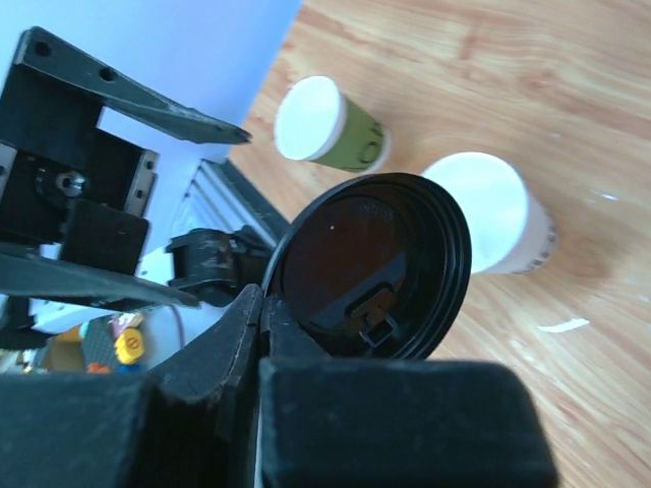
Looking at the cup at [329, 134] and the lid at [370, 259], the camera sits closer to the lid.
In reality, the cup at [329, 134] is 7.2 cm wide.
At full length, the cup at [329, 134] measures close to 13.1 cm.
